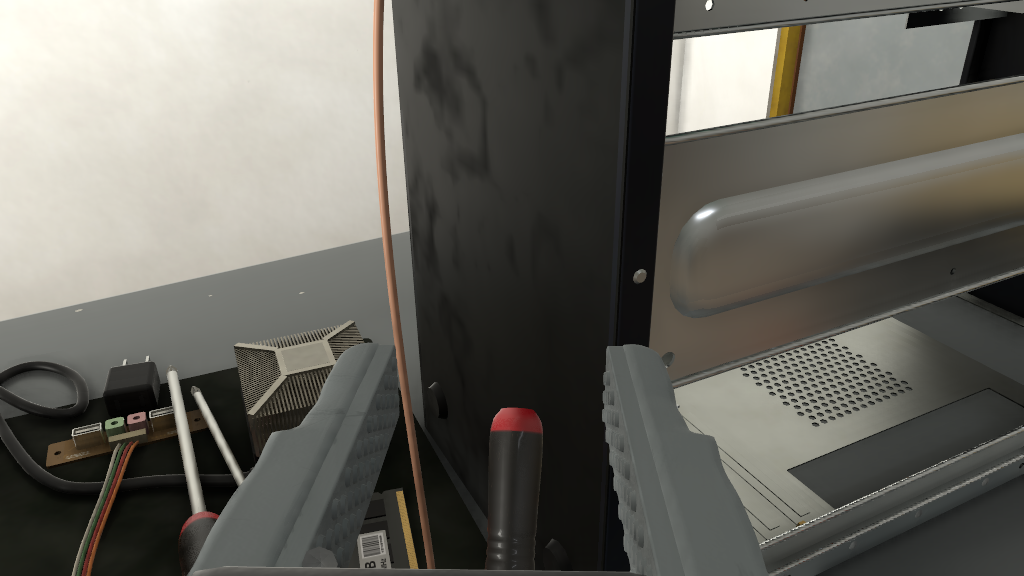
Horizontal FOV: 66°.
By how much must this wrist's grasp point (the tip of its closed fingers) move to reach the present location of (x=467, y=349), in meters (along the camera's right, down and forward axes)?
(-0.017, 0.008, 0.183)

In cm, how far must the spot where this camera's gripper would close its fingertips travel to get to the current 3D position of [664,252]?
8.6

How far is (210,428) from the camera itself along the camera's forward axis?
0.421m

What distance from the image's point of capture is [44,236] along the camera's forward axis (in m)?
1.833

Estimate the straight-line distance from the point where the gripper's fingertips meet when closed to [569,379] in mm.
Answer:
100

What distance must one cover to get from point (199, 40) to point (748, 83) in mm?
1517

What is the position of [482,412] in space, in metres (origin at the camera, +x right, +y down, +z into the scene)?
(-0.013, 0.055, 0.350)

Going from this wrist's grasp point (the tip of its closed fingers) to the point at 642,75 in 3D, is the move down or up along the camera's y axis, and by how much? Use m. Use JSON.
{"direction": "up", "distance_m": 0.073}

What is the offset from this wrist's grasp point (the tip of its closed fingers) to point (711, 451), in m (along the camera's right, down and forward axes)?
(0.033, 0.006, -0.045)

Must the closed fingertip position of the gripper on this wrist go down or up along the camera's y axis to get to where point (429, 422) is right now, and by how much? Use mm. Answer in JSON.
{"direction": "down", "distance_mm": 54}

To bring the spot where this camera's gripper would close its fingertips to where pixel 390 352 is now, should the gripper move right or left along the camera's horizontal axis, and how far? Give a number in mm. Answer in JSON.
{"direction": "left", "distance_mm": 22}

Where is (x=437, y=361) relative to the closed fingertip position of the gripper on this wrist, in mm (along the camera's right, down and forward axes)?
(-35, 17, 227)

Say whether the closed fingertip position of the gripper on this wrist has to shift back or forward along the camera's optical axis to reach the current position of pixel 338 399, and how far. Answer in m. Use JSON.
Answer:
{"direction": "back", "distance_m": 0.027}

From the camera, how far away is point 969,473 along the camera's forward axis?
38.3cm

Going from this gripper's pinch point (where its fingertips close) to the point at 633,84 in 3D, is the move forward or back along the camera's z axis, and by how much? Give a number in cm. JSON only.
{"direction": "forward", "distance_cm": 3.0}

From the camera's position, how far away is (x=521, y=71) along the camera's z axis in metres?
0.248

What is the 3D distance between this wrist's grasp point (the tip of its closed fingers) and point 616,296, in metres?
0.069

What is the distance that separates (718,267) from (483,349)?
122mm

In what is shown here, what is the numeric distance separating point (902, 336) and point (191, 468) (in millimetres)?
438

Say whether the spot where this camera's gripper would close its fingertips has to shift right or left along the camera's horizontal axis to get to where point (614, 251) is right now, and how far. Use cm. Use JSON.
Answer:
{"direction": "right", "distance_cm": 3.1}
